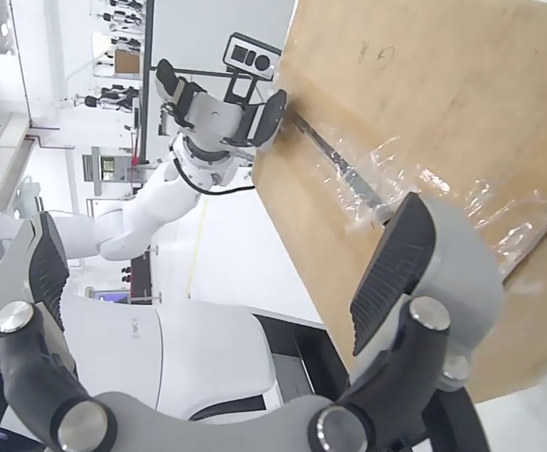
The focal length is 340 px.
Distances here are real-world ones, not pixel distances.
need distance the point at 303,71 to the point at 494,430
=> Close to 36.9 centimetres.
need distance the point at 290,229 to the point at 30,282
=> Close to 28.8 centimetres.
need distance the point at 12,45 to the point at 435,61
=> Close to 656.3 centimetres.
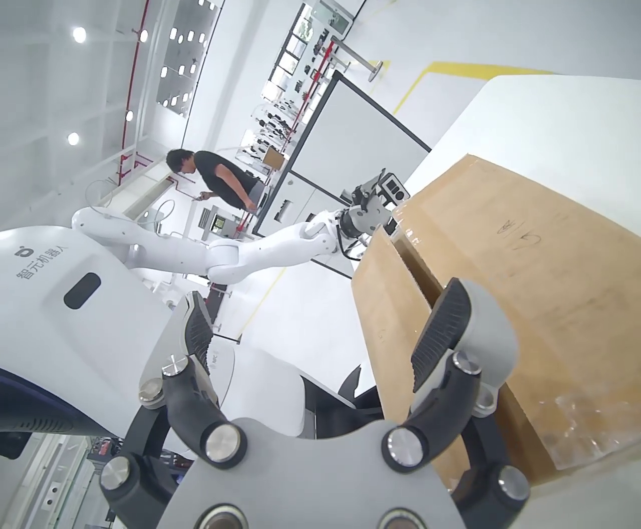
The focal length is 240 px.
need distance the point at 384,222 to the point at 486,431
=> Close to 41.6 centimetres.
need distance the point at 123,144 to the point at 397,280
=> Close to 660.8 centimetres.
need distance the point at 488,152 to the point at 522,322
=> Close to 45.4 centimetres.
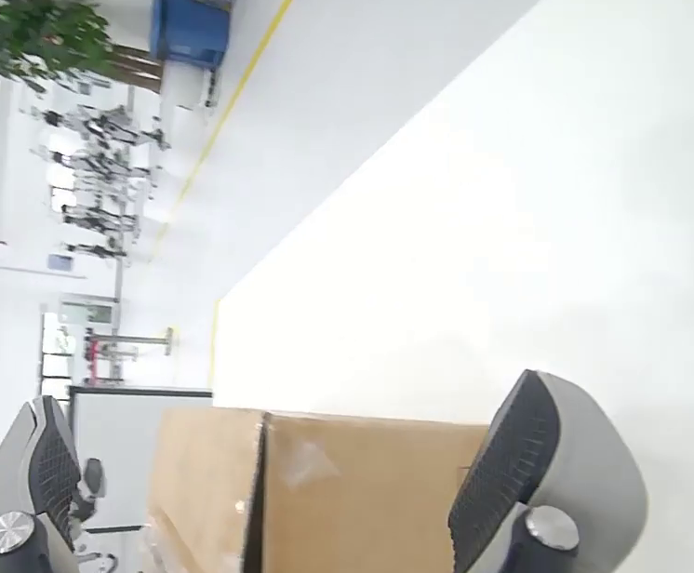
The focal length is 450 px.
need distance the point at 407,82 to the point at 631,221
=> Close to 141.4 centimetres.
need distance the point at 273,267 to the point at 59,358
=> Close to 537.2 centimetres.
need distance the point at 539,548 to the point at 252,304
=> Close to 73.4 centimetres.
